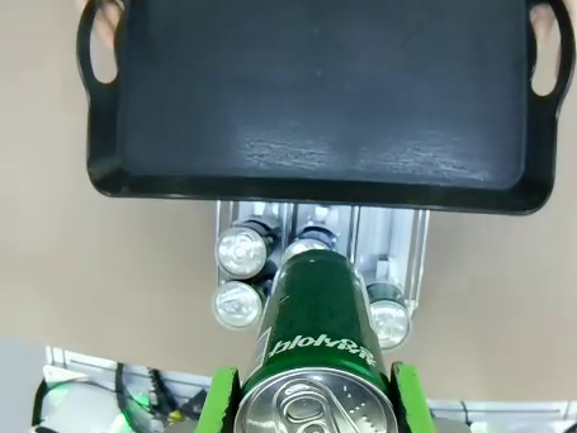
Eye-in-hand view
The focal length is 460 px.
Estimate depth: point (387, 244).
54.6 cm
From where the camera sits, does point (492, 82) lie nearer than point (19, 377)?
Yes
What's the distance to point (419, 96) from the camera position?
35.9 cm
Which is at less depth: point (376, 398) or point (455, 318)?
Point (376, 398)
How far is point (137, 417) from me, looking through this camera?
77.6 cm
